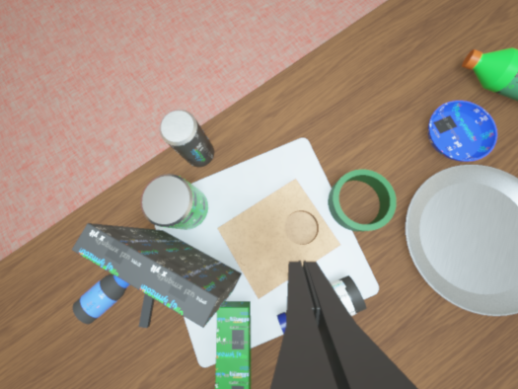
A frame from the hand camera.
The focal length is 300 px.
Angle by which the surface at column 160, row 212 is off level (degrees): 0
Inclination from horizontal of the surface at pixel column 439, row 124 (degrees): 0
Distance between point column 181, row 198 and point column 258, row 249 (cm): 14.5
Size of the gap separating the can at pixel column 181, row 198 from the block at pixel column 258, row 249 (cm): 3.0
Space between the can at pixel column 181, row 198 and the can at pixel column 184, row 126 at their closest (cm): 3.5
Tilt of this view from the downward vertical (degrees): 9
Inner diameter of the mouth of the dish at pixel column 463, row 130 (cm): 10.0
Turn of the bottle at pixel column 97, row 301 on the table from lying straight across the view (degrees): 41
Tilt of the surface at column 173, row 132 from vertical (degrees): 90
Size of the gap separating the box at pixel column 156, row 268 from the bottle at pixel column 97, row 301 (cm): 5.3
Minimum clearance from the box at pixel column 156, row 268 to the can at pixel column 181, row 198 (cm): 1.5
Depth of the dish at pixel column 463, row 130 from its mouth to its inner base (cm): 2.1
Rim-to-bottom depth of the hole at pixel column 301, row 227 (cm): 2.3
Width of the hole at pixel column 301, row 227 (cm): 5.3
